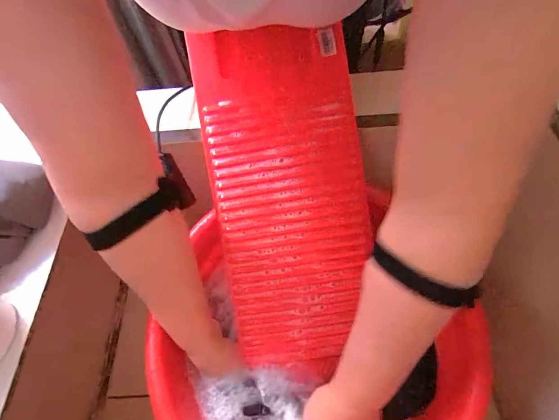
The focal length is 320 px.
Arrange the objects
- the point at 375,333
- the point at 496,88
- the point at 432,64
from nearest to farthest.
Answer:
1. the point at 496,88
2. the point at 432,64
3. the point at 375,333

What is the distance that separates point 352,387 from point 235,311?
165 mm

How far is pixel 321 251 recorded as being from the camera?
0.396 meters

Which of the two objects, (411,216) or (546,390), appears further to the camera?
(546,390)

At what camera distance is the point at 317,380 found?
1.343 ft

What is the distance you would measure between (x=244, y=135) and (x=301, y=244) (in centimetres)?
15.4

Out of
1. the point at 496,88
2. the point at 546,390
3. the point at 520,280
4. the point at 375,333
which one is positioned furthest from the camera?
the point at 520,280

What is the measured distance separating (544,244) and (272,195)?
1.139ft

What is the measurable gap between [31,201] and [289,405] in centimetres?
37.6

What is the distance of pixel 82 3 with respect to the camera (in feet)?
0.759

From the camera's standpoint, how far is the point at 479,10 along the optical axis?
0.687 feet

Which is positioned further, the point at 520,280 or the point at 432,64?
the point at 520,280

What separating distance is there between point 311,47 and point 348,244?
0.793ft

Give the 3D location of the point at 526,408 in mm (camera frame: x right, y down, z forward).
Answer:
(309, 248, 398)

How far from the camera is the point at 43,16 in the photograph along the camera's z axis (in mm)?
217

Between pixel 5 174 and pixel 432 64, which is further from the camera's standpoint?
pixel 5 174

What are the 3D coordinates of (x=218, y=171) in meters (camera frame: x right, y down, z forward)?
(-0.077, -0.048, 0.400)

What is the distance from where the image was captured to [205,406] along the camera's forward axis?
38.0cm

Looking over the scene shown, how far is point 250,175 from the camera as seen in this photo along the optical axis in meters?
0.399

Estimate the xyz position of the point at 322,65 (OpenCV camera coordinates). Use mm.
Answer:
(52, -175, 386)

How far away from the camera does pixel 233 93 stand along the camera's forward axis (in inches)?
15.61

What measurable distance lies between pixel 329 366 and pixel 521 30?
386 mm

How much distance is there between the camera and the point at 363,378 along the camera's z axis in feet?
1.038
